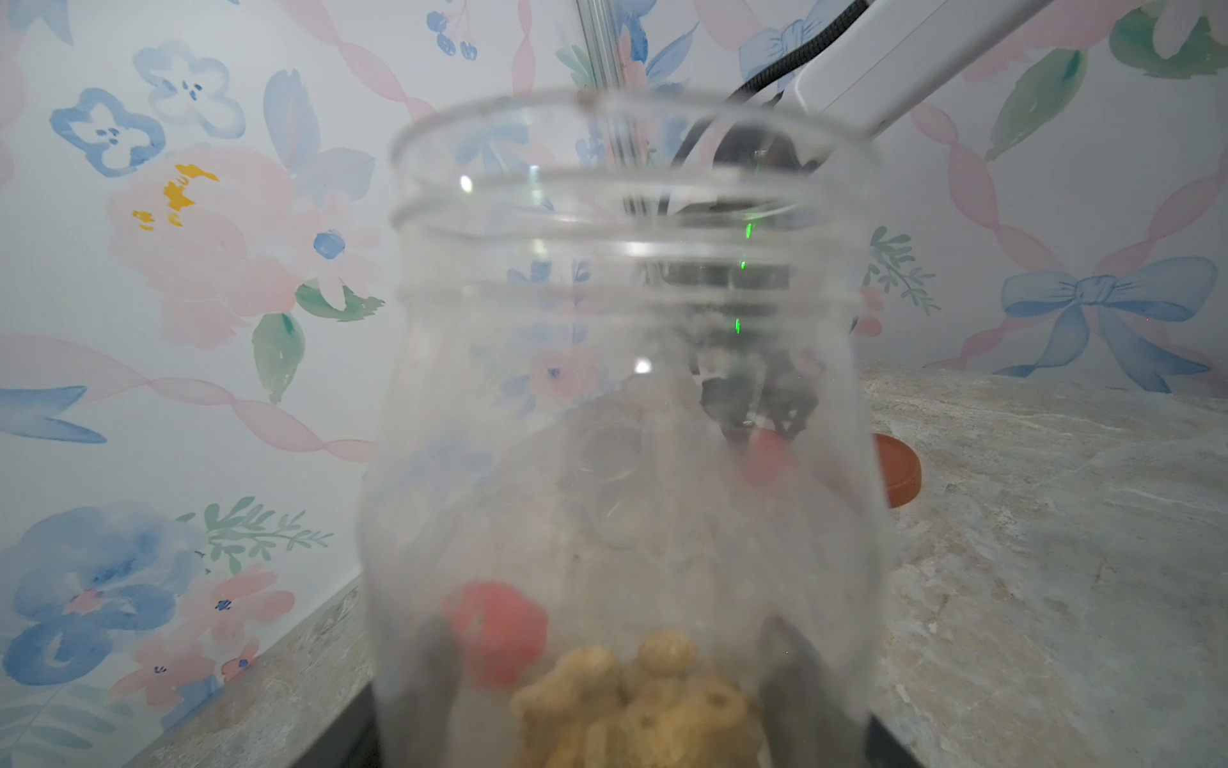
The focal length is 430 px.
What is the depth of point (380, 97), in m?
0.492
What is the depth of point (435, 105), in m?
0.534
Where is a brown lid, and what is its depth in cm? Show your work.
Position in the image: (897, 457)
Endpoints: (894, 437), (909, 501)
Span in the image = √((909 - 894)² + (501 - 437)²) = 66 px
Actual span ≈ 6.1 cm
Distance = focal length × actual span / span in the image = 430 × 6.1 / 66 = 39.7 cm
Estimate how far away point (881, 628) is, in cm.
31.0
